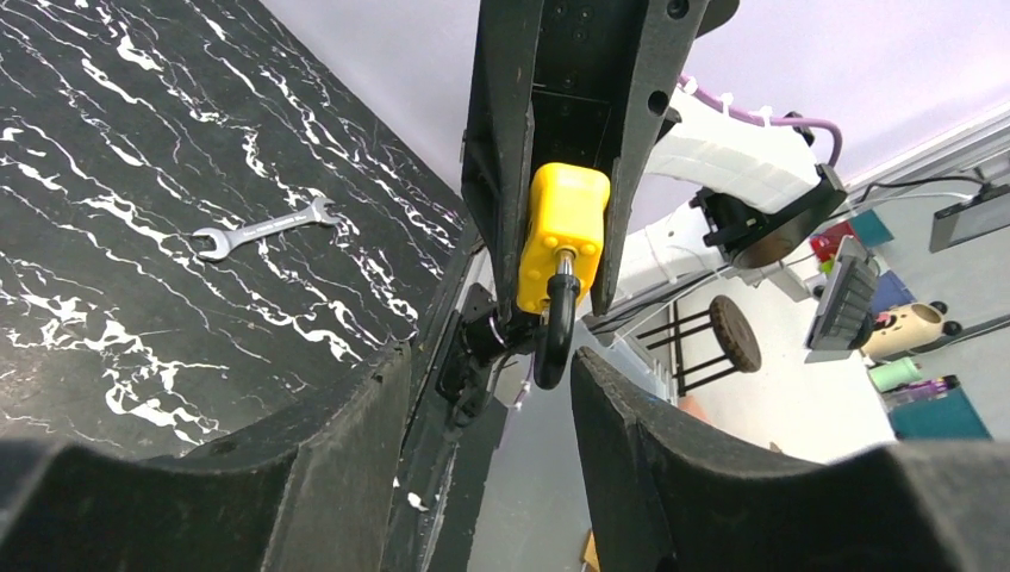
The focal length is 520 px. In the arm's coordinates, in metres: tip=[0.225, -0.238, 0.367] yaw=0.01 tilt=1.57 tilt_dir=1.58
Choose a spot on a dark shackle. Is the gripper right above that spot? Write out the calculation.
Dark shackle: at (555, 340)
Going straight down, the gripper lands at: (113, 553)
Error right in the image ≈ 0.009 m
Error up in the image ≈ 0.001 m
Image right, in the arm's axes = (cos(yaw), sin(yaw)) = (cos(0.01), sin(0.01)) = (1.000, 0.010)
Image up, in the arm's axes = (-sin(yaw), cos(yaw)) = (-0.010, 1.000)
Move = error right · image right + error up · image up = 0.009 · (1.000, 0.010) + 0.001 · (-0.010, 1.000) = (0.009, 0.001) m
Goal = tip + move = (0.225, -0.238) + (0.009, 0.001) = (0.234, -0.237) m
Distance to move = √(0.009² + 0.001²) = 0.009 m
Lined up (within 0.02 m)? 0.009 < 0.02, so yes
